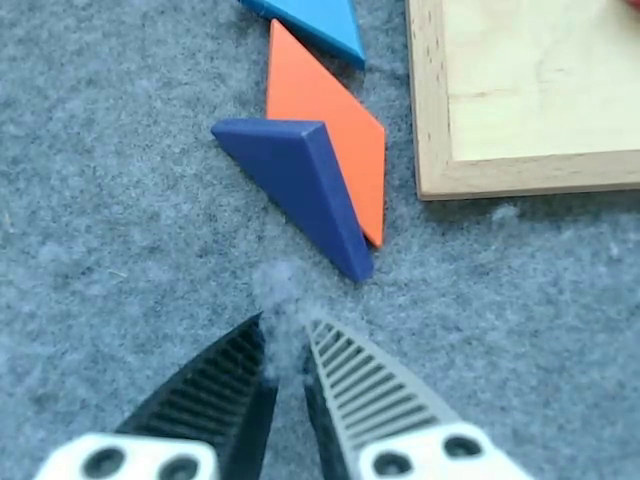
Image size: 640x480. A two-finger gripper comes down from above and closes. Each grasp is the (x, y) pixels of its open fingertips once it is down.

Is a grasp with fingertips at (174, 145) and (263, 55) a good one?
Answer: No

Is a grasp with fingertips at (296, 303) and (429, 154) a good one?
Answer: No

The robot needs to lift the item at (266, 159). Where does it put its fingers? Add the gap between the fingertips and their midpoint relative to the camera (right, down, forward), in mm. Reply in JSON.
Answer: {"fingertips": [[260, 216], [359, 124]], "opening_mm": 38, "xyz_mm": [-2, -19, 124]}

